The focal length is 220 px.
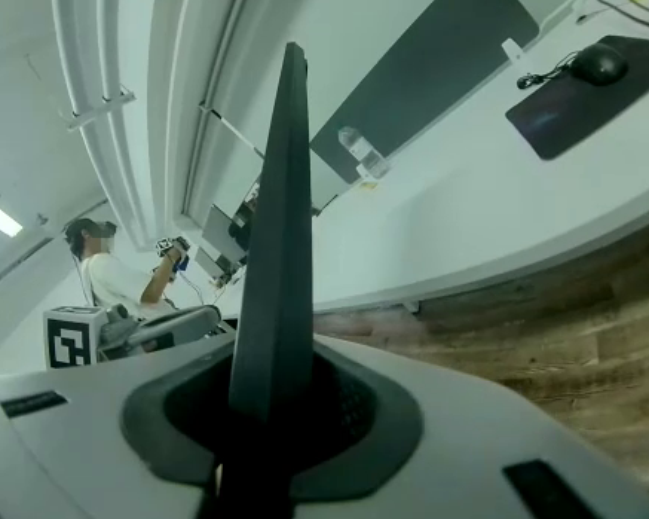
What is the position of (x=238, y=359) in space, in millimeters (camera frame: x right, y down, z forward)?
(-30, 37, 75)

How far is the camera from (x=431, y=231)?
0.470 metres

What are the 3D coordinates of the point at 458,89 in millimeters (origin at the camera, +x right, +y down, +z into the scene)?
(436, -492, 538)

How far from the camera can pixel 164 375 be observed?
0.201ft

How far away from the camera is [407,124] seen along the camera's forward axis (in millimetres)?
683

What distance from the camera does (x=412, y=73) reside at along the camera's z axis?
561 mm

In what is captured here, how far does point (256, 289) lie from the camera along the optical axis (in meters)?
0.080

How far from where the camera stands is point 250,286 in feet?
0.264

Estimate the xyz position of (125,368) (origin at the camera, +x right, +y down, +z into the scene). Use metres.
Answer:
(-0.067, 0.042, 0.058)

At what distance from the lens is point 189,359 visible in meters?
0.073

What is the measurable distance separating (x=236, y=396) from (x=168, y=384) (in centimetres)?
2.4

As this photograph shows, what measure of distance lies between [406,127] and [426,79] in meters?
0.174

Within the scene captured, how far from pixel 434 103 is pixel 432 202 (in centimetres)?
40.2

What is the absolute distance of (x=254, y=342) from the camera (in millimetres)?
76

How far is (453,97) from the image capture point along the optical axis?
1.851ft
